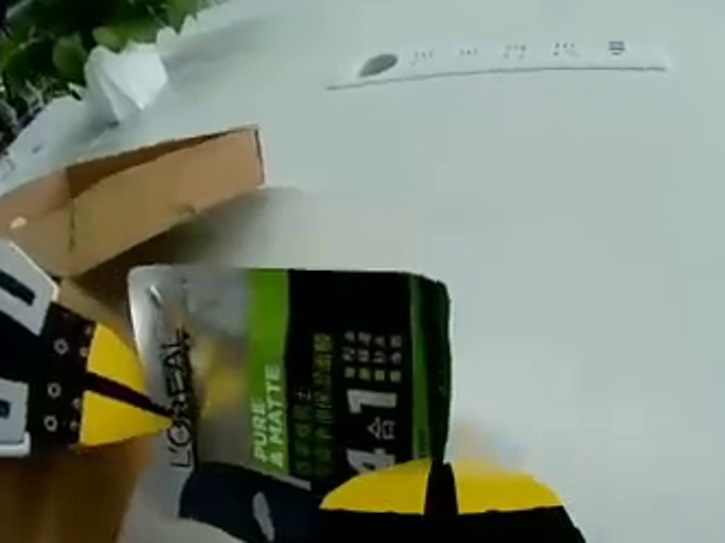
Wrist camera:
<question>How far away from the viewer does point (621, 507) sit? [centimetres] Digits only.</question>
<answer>12.5</answer>
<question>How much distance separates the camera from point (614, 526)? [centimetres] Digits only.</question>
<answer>12.1</answer>
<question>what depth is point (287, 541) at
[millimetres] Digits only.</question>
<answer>158</answer>
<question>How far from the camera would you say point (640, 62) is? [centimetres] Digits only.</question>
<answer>27.1</answer>
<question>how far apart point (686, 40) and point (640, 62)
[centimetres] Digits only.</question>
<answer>6.6</answer>
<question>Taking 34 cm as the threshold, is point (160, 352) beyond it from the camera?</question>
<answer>No</answer>
